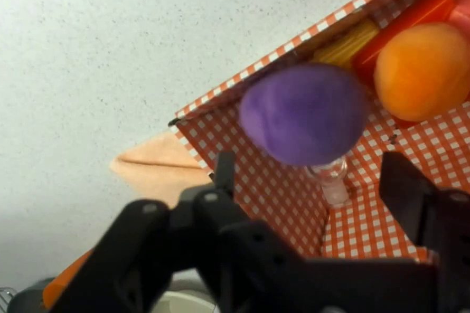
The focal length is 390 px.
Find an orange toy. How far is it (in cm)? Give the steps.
Pixel: (423, 72)
Edges: (405, 29), (442, 111)
Apparent size = sqrt((442 - 405)^2 + (111 - 29)^2) = 90 px
True size ≈ 5.1 cm
Distance = focal length * true size / apparent size = 390 * 5.1 / 90 = 22.1 cm
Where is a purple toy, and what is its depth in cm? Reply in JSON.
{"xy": [304, 112], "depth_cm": 22.9}
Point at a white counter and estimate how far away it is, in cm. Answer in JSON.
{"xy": [52, 49], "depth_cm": 38.9}
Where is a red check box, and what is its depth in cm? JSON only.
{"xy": [283, 199], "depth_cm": 31.3}
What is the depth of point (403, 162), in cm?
14.7
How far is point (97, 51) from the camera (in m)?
0.38
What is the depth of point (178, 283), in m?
0.48
